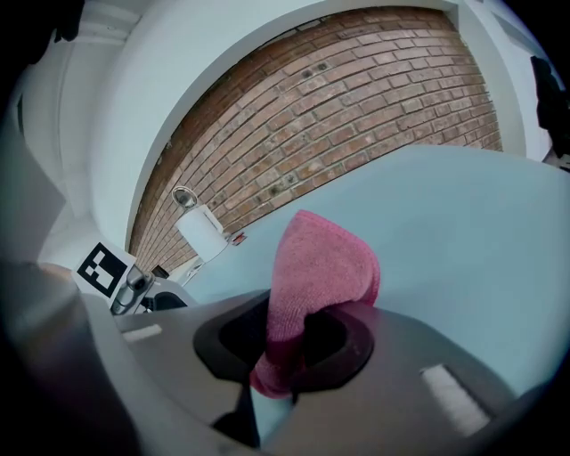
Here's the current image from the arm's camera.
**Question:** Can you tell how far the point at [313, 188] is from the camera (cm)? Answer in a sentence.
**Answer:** The point at [313, 188] lies at roughly 55.5 centimeters from the camera.

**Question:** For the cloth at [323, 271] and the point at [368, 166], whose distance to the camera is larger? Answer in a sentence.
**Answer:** Ranking the cloth at [323, 271] and the point at [368, 166] by depth, the farther comes out as the point at [368, 166].

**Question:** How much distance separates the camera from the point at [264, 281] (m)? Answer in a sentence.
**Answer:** Relative to the camera, the point at [264, 281] sits at a depth of 0.206 meters.

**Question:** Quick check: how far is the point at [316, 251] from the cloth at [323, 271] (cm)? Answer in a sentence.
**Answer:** A straight line from the point at [316, 251] to the cloth at [323, 271] would be 1.5 centimeters long.

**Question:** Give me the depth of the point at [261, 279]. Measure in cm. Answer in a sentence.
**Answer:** The depth of the point at [261, 279] is 21.8 centimeters.

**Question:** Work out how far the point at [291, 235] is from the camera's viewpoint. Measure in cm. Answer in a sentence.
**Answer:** Looking through the camera, the point at [291, 235] is about 10.7 centimeters away.

